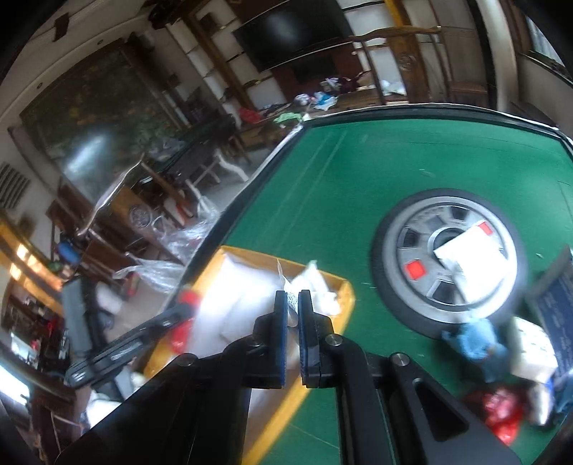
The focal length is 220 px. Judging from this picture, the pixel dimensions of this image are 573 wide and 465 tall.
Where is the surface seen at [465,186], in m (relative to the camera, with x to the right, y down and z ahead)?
(0.264, -0.083, 0.242)

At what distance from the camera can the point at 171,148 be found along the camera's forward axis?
1494mm

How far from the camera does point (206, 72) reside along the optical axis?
214.3 centimetres

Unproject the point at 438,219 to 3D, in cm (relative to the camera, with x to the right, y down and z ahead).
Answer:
(19.5, -3.0, 23.7)

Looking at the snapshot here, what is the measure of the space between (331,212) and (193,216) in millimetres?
738

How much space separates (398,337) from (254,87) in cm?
295.2

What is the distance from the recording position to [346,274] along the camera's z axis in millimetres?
256

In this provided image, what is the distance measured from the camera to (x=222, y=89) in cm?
238.4

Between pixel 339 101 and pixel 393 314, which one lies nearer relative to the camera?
pixel 393 314

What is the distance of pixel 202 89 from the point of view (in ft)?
7.904

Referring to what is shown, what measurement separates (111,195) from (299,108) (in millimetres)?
2032

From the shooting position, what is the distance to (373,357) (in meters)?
0.071

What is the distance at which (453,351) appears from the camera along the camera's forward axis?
5.73 inches

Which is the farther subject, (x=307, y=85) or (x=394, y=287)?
(x=307, y=85)

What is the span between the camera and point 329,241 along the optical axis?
0.979 feet

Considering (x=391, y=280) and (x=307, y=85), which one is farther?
(x=307, y=85)

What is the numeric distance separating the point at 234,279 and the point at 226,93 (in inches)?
119.88

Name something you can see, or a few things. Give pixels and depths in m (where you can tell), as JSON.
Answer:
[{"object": "box", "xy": [346, 297], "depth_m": 0.207}, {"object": "dark blue packet", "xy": [559, 297]}, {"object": "round grey panel", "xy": [405, 247], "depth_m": 0.240}, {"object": "red bag", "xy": [501, 411]}]
